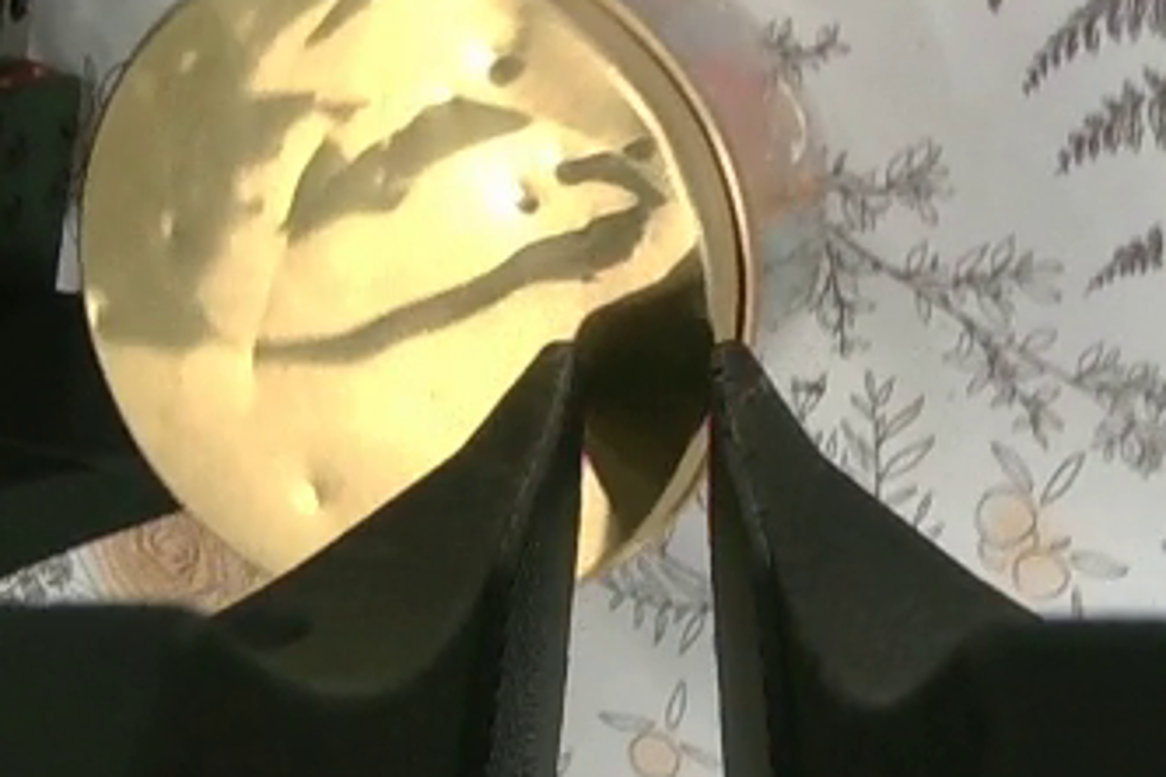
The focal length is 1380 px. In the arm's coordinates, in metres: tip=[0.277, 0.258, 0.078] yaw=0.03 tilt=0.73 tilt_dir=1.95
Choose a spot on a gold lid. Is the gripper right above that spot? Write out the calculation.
Gold lid: pixel (397, 152)
Where the gripper would land: (639, 370)
Offset right in the image ≈ -0.027 m
Offset up in the image ≈ 0.023 m
Image right, in the arm's axes = (cos(yaw), sin(yaw)) = (cos(0.03), sin(0.03)) = (1.000, 0.030)
Image up, in the arm's axes = (-sin(yaw), cos(yaw)) = (-0.030, 1.000)
Move = offset right × image right + offset up × image up = -0.027 × (1.000, 0.030) + 0.023 × (-0.030, 1.000) = (-0.028, 0.022) m
Goal = tip + move = (0.277, 0.258) + (-0.028, 0.022) = (0.249, 0.280) m
Distance to move = √((-0.028)² + 0.022²) = 0.036 m
Lined up (within 0.02 m)? 0.036 ≥ 0.02, so no
